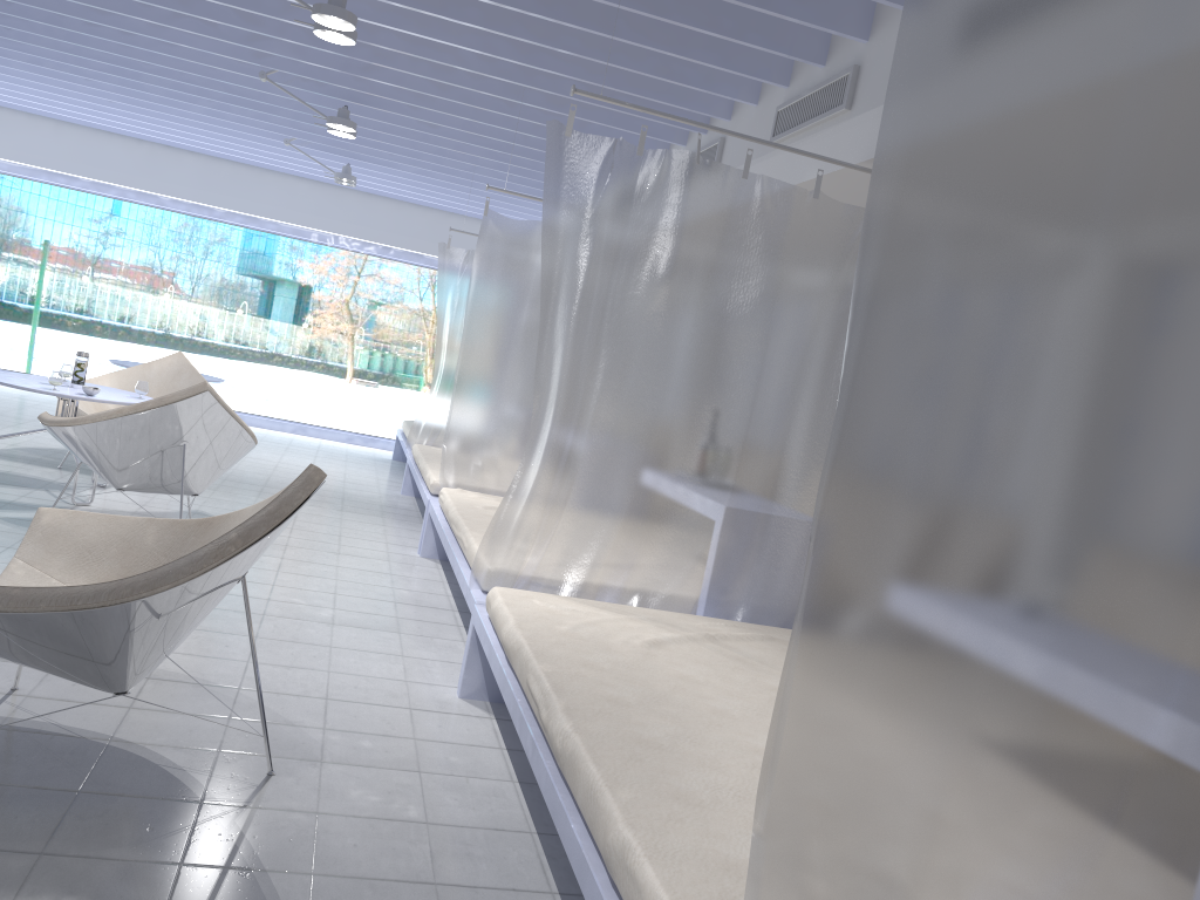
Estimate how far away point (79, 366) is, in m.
5.251
